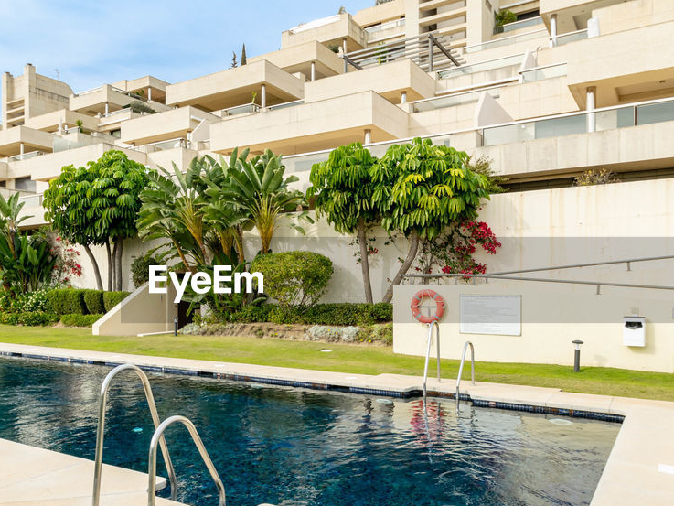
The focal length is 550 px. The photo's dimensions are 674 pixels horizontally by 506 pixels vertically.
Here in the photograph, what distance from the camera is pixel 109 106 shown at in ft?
173

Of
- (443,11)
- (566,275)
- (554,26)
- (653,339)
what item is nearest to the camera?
(653,339)

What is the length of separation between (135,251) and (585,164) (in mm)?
19164

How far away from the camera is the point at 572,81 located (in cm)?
2033

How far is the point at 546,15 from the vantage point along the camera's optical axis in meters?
27.9

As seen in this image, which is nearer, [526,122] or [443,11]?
[526,122]

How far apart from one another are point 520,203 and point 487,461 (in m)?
10.5

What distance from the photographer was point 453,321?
13880 mm

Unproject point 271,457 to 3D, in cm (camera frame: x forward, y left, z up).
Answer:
(670, 84, -257)

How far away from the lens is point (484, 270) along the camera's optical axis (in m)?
16.4

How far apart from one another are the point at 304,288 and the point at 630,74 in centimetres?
1311

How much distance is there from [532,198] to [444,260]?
122 inches

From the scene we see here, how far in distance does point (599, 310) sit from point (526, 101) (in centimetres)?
1381

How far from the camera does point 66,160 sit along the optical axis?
3379 cm

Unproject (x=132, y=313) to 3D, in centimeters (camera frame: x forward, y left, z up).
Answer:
(2139, 831, -245)

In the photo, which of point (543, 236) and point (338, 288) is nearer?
point (543, 236)

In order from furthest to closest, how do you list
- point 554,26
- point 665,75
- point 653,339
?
1. point 554,26
2. point 665,75
3. point 653,339

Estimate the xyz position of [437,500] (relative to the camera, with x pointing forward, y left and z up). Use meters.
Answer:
(5.39, -0.99, -2.46)

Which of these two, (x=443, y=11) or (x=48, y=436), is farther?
(x=443, y=11)

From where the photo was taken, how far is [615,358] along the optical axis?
12249 millimetres

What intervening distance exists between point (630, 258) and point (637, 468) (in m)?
9.24

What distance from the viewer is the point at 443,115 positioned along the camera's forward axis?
26592 mm

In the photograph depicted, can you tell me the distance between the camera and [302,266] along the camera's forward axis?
735 inches
